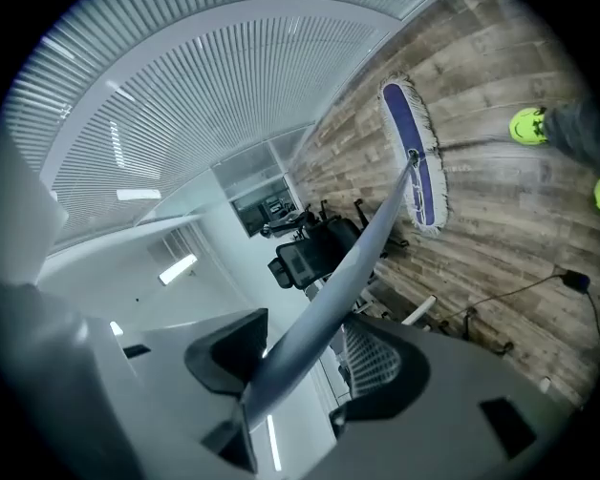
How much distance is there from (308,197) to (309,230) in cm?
234.6

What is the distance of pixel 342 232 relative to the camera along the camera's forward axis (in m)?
1.163

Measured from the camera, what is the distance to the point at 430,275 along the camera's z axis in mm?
951

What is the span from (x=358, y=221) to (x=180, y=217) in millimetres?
3092

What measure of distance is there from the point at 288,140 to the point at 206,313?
4130mm

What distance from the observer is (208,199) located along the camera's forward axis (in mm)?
2589

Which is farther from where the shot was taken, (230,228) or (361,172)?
(230,228)

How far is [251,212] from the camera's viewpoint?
4372 mm

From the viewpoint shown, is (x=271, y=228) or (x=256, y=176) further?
(x=256, y=176)

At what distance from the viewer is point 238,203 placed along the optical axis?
4201 mm

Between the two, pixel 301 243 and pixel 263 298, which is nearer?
pixel 301 243

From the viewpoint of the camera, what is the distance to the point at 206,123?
661 mm

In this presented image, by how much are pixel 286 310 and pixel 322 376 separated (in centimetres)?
251.8

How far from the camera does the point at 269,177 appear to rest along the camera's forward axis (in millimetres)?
3938

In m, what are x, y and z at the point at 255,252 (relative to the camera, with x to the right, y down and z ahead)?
(-1.356, 0.378, 4.295)

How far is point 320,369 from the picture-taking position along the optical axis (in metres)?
3.620

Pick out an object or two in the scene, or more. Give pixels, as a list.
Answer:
- yellow-green shoe (530, 125)
- pole (347, 273)

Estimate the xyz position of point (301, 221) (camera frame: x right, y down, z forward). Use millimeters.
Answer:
(22, -285, 2249)
